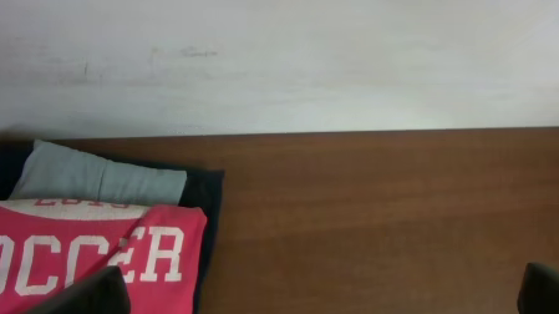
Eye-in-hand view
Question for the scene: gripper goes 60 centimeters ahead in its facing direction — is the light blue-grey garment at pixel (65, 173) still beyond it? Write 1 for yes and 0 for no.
0
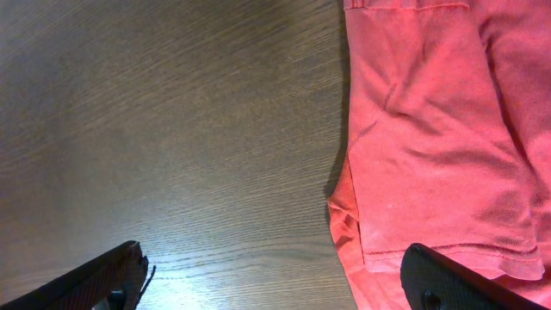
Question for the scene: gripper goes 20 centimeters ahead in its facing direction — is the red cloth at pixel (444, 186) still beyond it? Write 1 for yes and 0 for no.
0
